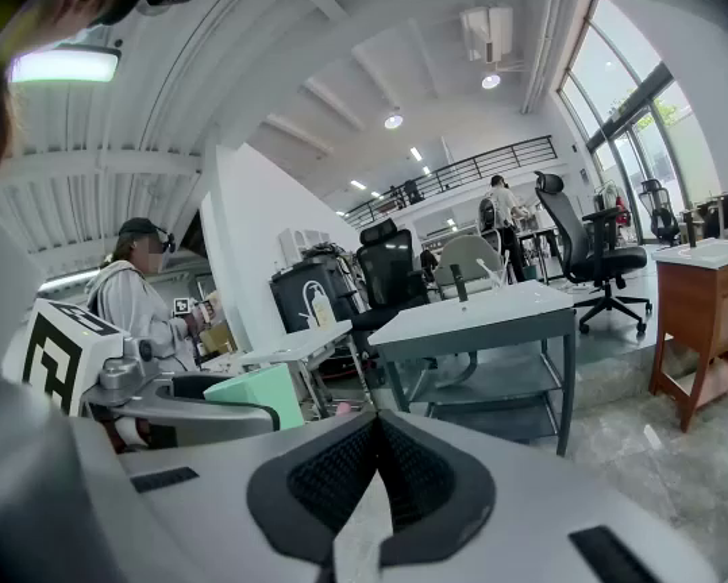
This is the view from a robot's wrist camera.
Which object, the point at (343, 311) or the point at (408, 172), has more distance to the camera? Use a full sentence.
In this photo, of the point at (343, 311) and the point at (408, 172), the more distant one is the point at (408, 172).

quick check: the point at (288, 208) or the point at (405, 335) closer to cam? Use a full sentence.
Measured from the camera, the closer of the point at (288, 208) and the point at (405, 335) is the point at (405, 335).

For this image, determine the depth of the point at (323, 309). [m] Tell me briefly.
The point at (323, 309) is at a depth of 1.27 m.

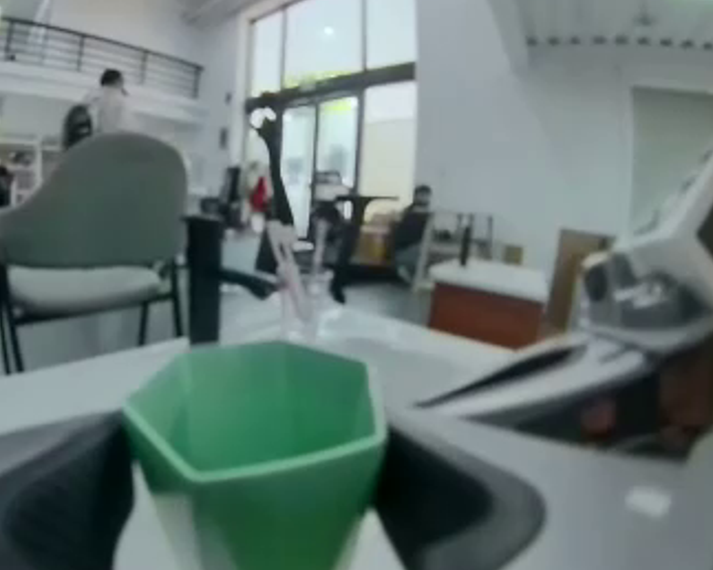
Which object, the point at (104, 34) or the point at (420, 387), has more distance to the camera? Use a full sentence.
In this photo, of the point at (104, 34) and the point at (420, 387), the more distant one is the point at (104, 34).

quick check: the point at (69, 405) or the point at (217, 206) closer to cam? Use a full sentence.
Measured from the camera, the closer of the point at (69, 405) and the point at (217, 206) is the point at (69, 405).

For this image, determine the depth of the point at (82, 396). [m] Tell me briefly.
The point at (82, 396) is at a depth of 0.24 m.

